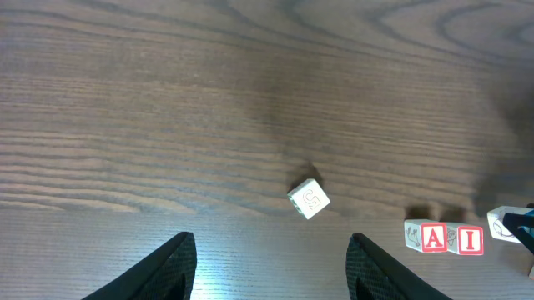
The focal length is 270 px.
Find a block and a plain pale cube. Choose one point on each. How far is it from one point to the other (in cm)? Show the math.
Block: at (309, 198), depth ≈ 27.8 cm
Plain pale cube: at (499, 232), depth ≈ 30.2 cm
Offset across the image ≈ 22.3 cm
Depth offset = 30.2 - 27.8 = 2.4 cm
Straight-line distance = √(offset across the image² + depth offset²) = √(22.3² + 2.4²) = 22.4 cm
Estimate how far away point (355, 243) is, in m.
0.086
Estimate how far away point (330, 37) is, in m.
0.334
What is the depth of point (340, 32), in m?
0.336
